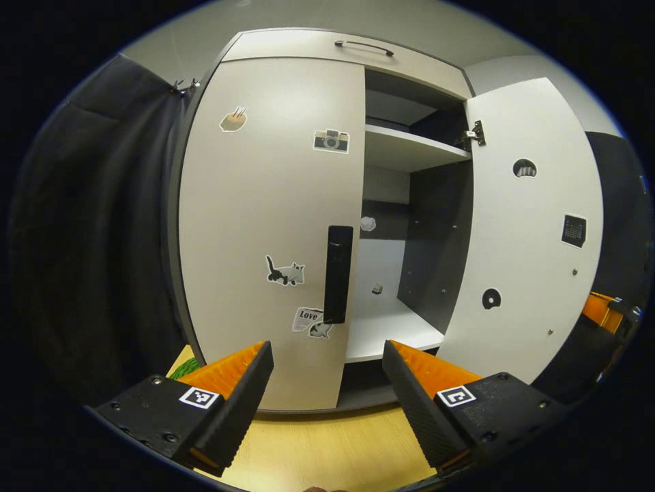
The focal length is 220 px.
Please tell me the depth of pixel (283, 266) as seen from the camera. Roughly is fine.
0.28m

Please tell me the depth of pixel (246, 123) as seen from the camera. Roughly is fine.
0.23m

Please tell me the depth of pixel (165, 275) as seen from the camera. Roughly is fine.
0.68m

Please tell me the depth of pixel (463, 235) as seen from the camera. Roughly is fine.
0.37m

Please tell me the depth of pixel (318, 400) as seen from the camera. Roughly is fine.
0.36m

